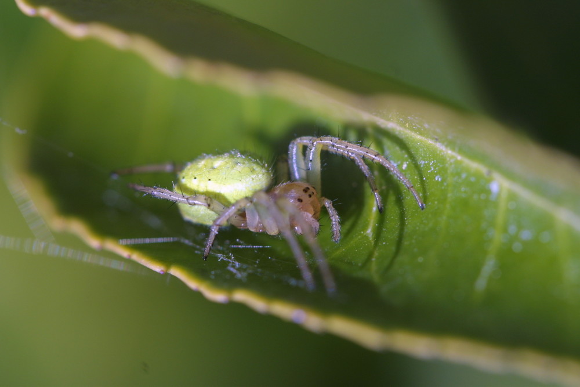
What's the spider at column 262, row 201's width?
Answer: 0.7 centimetres
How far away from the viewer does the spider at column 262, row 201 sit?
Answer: 2.9 centimetres
